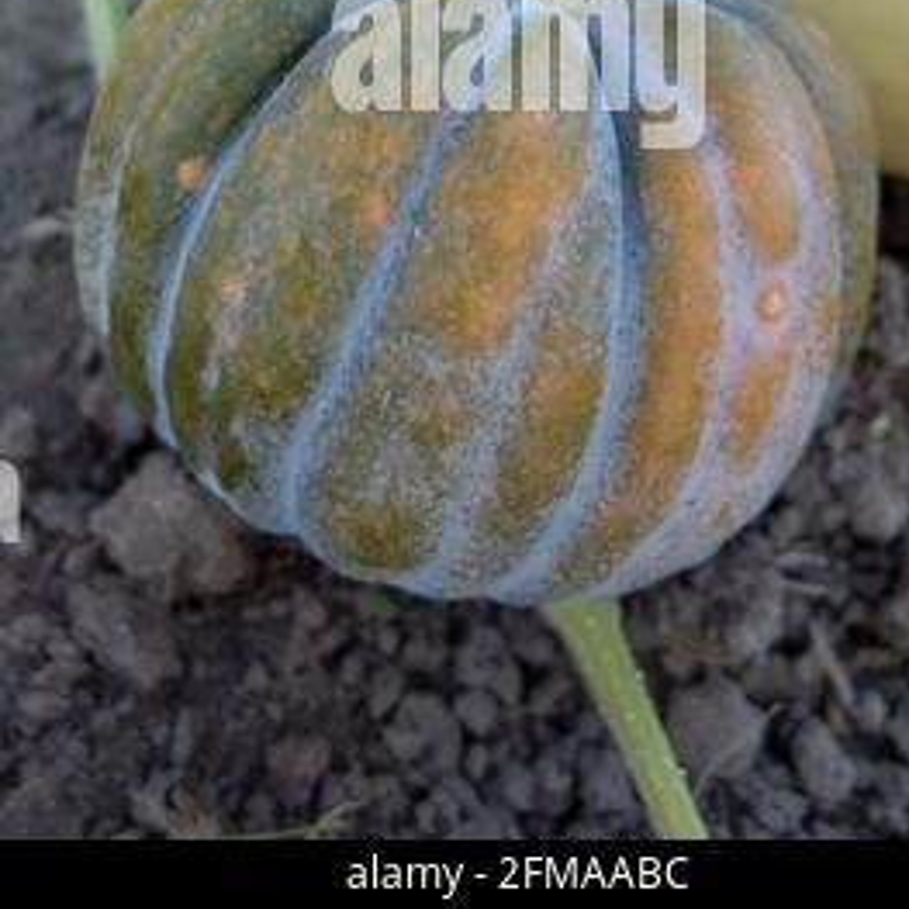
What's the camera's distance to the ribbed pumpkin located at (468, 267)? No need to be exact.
71 centimeters

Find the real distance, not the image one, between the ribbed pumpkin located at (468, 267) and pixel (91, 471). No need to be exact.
17 centimeters

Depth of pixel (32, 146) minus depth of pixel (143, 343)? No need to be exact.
16 centimeters

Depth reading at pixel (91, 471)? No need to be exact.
84 centimeters

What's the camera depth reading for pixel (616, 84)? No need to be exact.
74 centimeters

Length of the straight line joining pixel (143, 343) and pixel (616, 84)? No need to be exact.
12 centimeters

